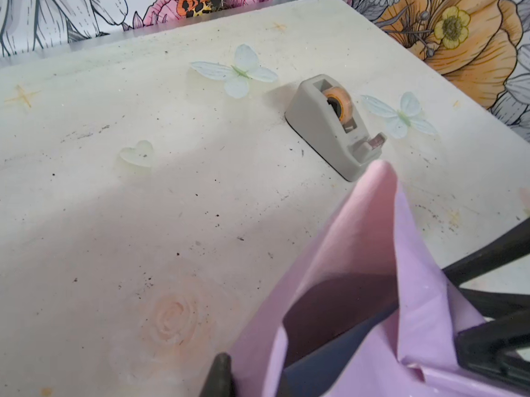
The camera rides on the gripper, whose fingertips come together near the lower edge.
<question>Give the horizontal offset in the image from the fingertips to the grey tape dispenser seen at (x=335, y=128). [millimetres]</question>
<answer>right 103</answer>
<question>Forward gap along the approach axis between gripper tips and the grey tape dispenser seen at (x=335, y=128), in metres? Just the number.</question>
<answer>0.277</answer>
